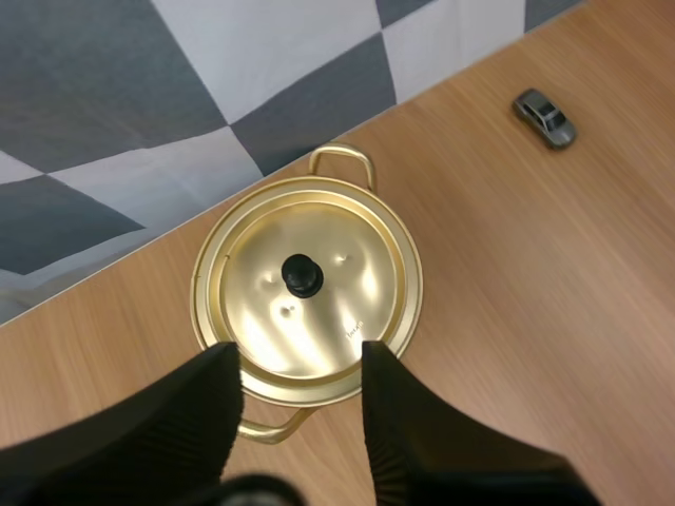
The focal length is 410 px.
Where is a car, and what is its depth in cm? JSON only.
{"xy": [533, 108], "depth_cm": 37.7}
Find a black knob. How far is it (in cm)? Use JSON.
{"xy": [301, 274], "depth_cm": 27.5}
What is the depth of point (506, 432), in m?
0.319
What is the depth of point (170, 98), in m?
0.309
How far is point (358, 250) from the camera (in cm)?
30.8
